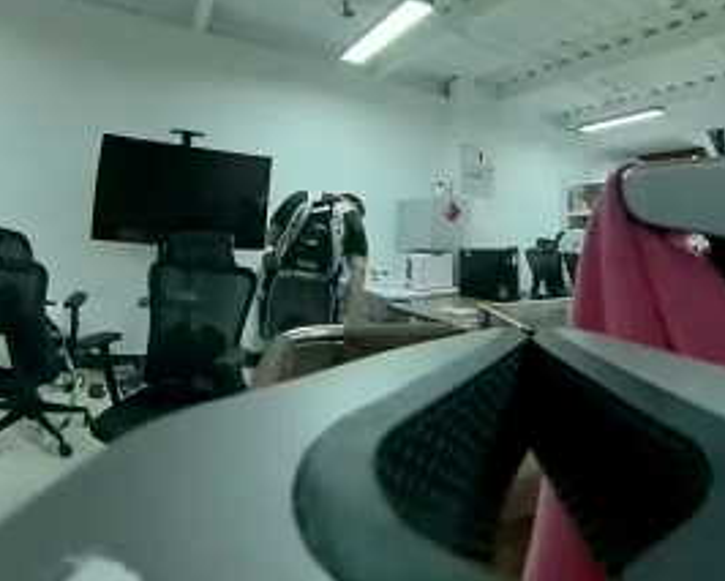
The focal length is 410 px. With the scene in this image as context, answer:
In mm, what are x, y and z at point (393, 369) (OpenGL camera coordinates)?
(7, -19, -105)

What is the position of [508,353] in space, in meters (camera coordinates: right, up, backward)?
(0.036, -0.018, -0.108)

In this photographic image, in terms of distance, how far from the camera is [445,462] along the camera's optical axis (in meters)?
0.098

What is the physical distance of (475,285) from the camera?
145.02 inches

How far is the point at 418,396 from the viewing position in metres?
0.091

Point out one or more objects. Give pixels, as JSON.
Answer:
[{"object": "cloth", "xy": [660, 293]}]

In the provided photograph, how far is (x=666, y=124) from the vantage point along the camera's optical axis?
372.1 cm

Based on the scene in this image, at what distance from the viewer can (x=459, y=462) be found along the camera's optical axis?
0.102 meters

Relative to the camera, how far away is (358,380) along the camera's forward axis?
10.2 cm

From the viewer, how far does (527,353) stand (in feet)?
0.363

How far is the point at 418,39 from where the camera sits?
3248 millimetres
